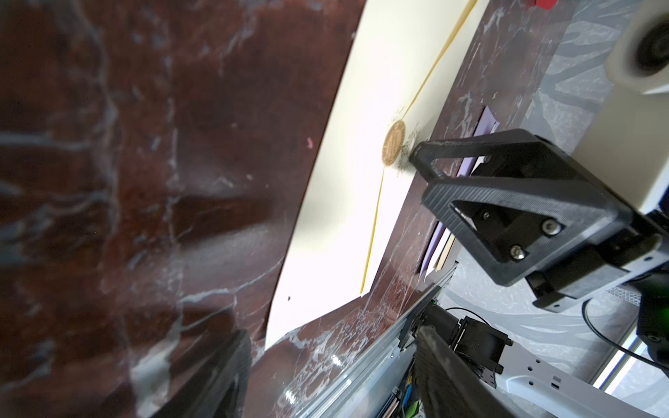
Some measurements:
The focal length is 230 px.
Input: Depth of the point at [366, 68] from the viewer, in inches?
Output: 3.8 inches
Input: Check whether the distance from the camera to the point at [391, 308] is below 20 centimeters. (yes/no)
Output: No
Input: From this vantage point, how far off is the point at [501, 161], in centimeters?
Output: 16.0 centimeters
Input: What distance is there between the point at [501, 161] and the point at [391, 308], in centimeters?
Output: 20.5 centimeters
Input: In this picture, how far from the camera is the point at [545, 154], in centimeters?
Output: 14.7 centimeters
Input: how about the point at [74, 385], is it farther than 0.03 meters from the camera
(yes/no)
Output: Yes
